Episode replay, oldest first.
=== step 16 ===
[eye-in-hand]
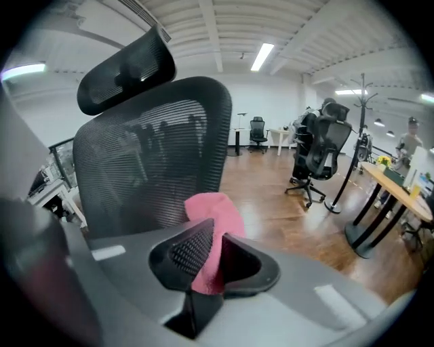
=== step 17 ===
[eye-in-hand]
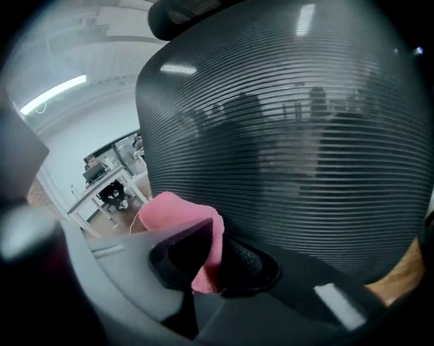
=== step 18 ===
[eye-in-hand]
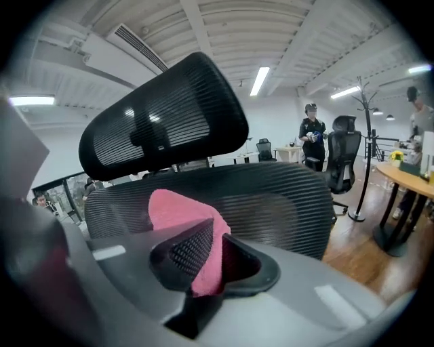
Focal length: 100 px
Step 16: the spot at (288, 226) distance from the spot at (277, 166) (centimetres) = 159.0
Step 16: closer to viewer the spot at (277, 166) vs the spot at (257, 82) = spot at (277, 166)
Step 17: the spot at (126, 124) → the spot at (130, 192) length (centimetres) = 207.6
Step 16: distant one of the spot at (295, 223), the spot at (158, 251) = spot at (295, 223)
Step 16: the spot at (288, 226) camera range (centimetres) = 88.5
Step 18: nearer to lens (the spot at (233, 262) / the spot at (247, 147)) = spot at (233, 262)
